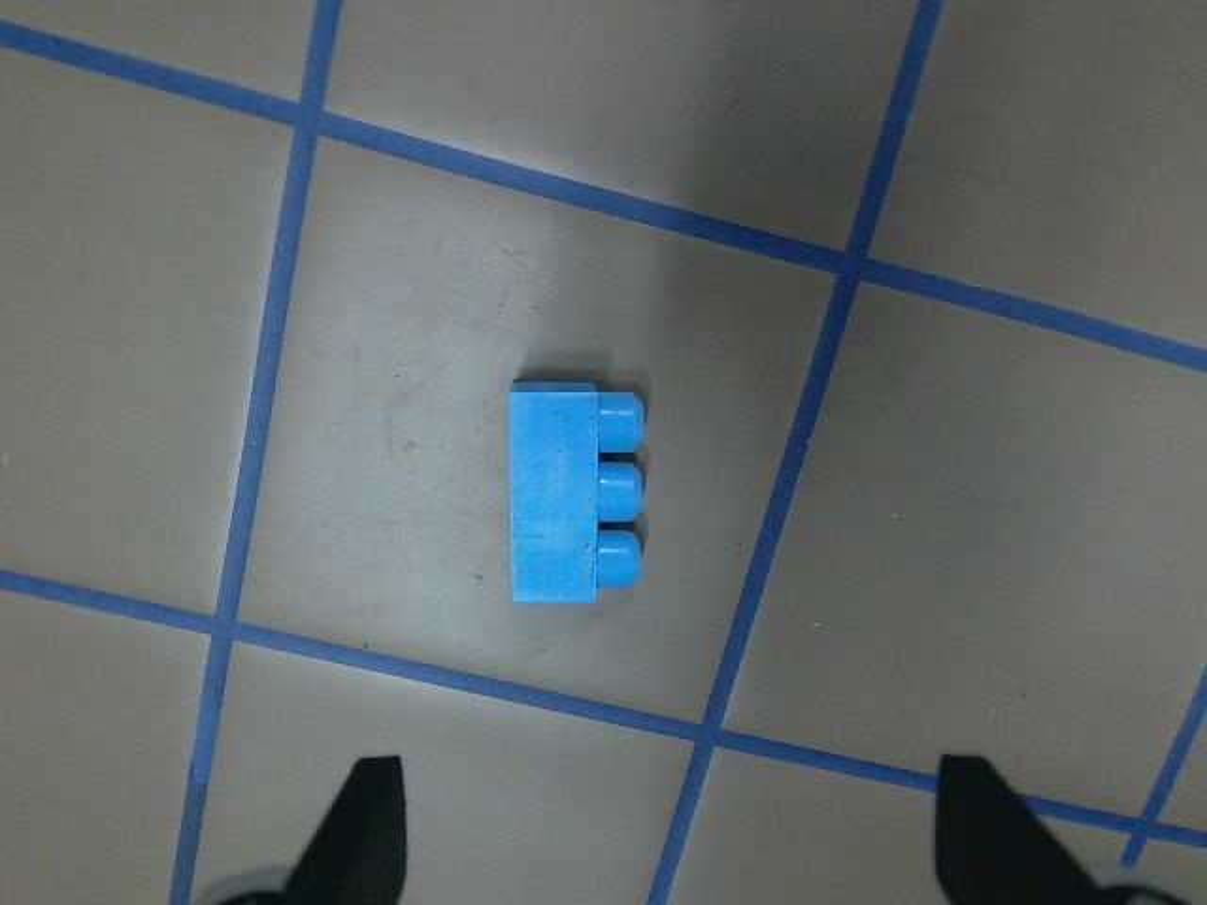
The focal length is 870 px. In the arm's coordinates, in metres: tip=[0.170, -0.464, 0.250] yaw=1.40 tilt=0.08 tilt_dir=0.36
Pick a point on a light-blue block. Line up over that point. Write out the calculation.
Light-blue block: at (568, 425)
Spot straight below the gripper: (619, 495)
Error right in the picture: about -0.021 m
Error up in the picture: about 0.032 m
Picture right, in the arm's axes = (cos(yaw), sin(yaw)) = (cos(1.40), sin(1.40)) = (0.170, 0.985)
Picture up, in the arm's axes = (-sin(yaw), cos(yaw)) = (-0.985, 0.170)
Move = error right * picture right + error up * picture up = -0.021 * (0.170, 0.985) + 0.032 * (-0.985, 0.170) = (-0.035, -0.015) m
New position = tip + move = (0.170, -0.464) + (-0.035, -0.015) = (0.135, -0.479) m
Length of the move = sqrt((-0.035)^2 + (-0.015)^2) = 0.038 m
Already lined up (within 0.02 m)? 0.038 >= 0.02, so no
